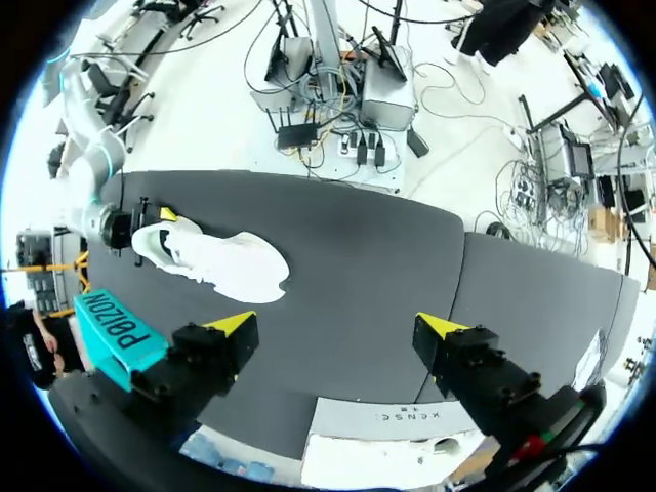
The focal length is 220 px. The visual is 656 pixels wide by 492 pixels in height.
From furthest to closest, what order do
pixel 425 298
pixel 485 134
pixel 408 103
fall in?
pixel 485 134 → pixel 408 103 → pixel 425 298

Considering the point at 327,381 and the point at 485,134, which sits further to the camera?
the point at 485,134

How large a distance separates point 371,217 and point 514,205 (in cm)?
129.9

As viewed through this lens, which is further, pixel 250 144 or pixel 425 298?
pixel 250 144

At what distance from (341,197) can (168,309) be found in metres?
0.454

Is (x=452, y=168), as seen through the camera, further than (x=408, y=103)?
Yes

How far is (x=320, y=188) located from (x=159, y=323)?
504 mm

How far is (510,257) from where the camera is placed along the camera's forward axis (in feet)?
1.030

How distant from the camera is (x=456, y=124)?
1.040 metres

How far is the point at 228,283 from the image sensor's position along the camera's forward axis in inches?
11.50

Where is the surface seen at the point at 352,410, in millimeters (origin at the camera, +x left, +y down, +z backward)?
(-37, 317, -313)

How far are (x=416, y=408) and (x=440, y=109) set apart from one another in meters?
1.469

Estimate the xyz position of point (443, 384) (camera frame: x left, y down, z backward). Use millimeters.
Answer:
(-48, 63, -70)

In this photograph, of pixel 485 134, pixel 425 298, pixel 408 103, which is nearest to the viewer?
pixel 425 298

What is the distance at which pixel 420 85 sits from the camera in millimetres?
1054

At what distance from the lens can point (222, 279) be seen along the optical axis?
0.285m

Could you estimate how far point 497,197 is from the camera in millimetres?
1020

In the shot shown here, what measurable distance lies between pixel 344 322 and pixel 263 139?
1045mm

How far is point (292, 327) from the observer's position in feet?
1.142

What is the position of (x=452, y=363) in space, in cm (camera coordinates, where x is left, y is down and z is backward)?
(-4.7, 4.8, -6.5)

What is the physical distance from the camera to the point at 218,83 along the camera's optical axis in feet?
3.857

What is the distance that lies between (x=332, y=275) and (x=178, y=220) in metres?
0.314

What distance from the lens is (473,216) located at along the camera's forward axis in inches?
40.92
